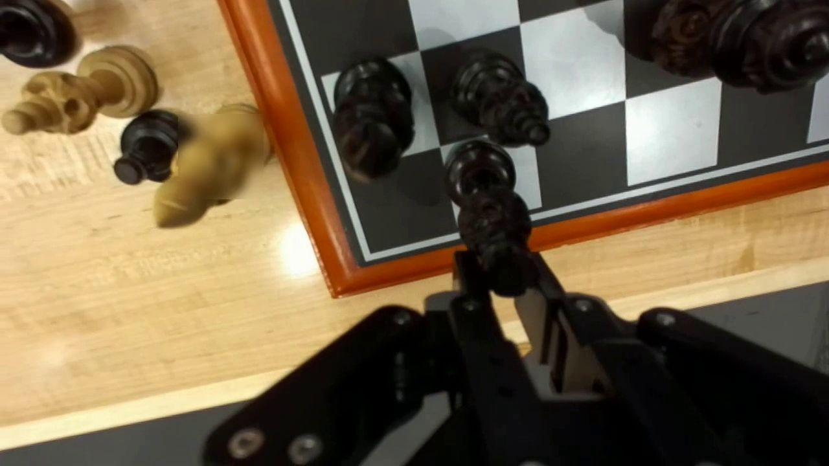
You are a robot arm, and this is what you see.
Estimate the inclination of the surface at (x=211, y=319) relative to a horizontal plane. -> 0 degrees
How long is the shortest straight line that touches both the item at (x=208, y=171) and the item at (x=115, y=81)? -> 0.7 inches
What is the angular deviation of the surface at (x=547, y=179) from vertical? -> 89 degrees
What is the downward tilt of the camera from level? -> 62 degrees
